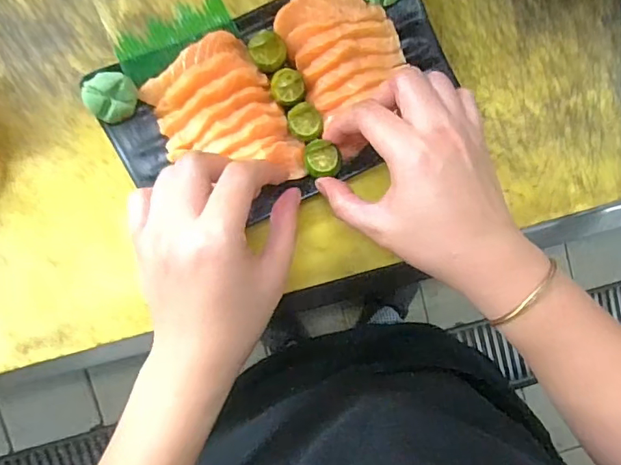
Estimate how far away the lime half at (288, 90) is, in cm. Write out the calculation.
Edge pixels: (288, 67), (288, 108)
Real span ≈ 2.6 cm
Apparent span = 108 − 67 = 41 px
Focal length ≈ 510 px
Distance from the camera = focal length × real span / apparent span = 510 × 2.6 / 41 = 32.3 cm
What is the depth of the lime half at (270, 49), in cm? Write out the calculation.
Edge pixels: (257, 32), (279, 69)
Real span ≈ 2.7 cm
Apparent span = √((279 − 257)² + (69 − 32)²) = 43 px
Distance from the camera = focal length × real span / apparent span = 510 × 2.7 / 43 = 32.0 cm
